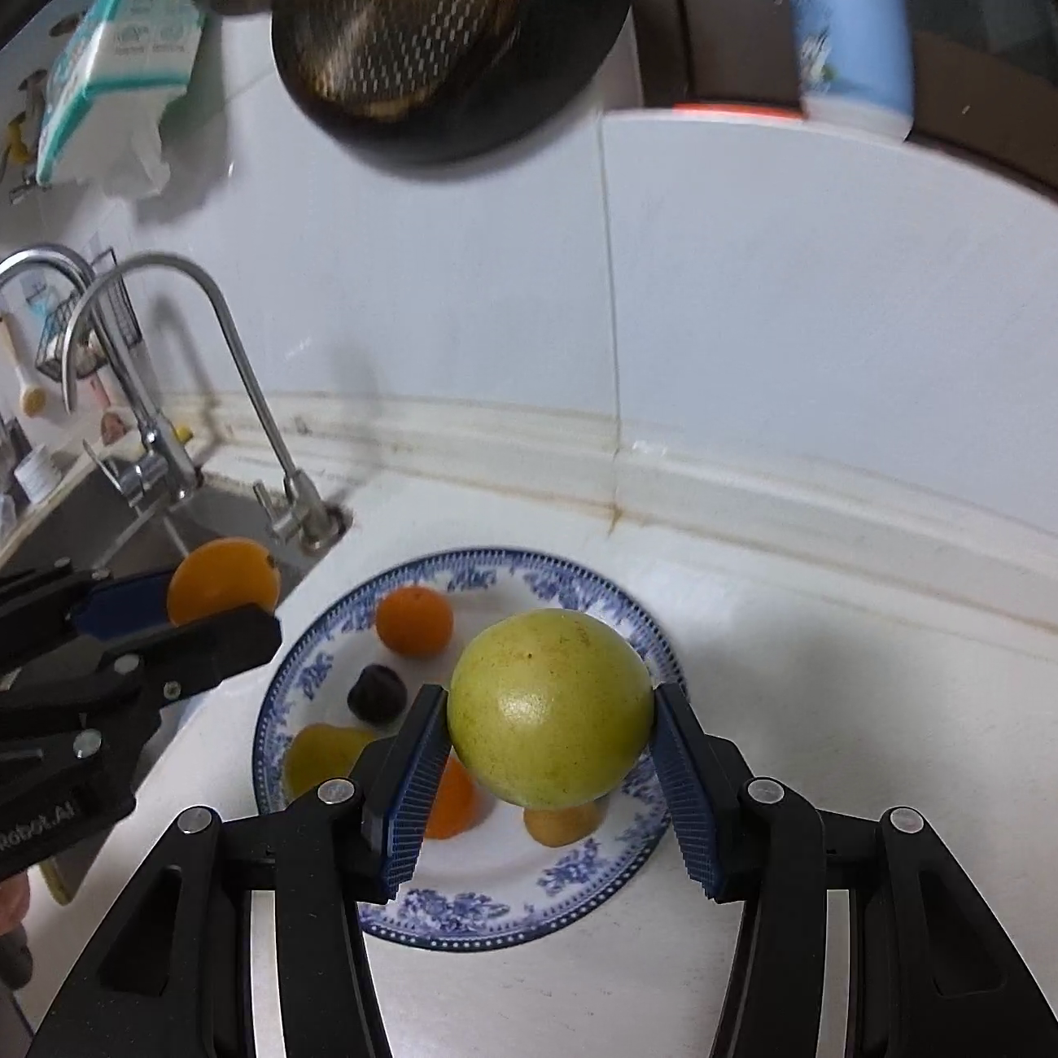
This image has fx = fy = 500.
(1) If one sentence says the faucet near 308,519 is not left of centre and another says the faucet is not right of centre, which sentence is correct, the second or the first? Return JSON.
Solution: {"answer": "the second"}
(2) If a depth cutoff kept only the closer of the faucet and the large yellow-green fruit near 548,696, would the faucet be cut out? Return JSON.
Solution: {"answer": "yes"}
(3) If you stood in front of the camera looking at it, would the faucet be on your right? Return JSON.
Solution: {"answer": "yes"}
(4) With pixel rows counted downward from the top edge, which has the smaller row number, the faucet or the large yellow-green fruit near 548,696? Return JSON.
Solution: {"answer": "the faucet"}
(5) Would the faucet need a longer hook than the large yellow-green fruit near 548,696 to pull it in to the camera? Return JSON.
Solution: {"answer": "yes"}
